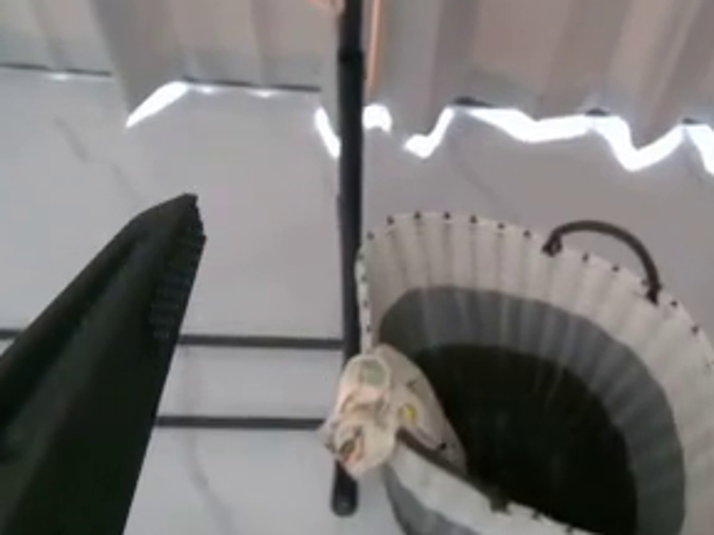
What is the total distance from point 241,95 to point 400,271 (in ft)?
2.543

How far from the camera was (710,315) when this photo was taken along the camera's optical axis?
1.411 m

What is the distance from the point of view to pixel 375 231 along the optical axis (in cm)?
97.0

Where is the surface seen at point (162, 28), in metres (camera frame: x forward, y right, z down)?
(1.547, -0.364, -0.453)

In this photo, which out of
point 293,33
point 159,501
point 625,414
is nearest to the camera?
point 625,414

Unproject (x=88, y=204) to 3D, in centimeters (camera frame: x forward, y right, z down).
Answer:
(153.3, -49.0, -11.8)

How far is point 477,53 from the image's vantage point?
1507mm

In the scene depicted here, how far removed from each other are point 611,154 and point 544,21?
345 mm

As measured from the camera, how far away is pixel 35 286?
1.436 meters

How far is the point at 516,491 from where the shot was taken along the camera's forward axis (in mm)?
1191

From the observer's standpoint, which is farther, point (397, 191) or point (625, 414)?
point (397, 191)

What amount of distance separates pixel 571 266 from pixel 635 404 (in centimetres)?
24.2

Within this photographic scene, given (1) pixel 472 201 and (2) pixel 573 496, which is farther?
(1) pixel 472 201

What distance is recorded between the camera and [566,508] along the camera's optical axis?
3.775 ft

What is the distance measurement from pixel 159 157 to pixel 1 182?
28.5 cm

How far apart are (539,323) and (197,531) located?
589 mm

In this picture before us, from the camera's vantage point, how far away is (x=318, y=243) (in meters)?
1.493

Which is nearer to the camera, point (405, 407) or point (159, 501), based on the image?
point (405, 407)

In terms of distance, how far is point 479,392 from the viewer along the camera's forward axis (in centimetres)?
121.9

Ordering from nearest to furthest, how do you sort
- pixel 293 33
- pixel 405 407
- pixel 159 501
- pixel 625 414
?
pixel 405 407 < pixel 625 414 < pixel 159 501 < pixel 293 33

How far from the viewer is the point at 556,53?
1.469 m

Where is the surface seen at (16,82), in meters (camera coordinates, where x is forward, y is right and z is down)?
(1.678, -0.681, -0.373)

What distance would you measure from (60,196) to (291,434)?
2.091ft
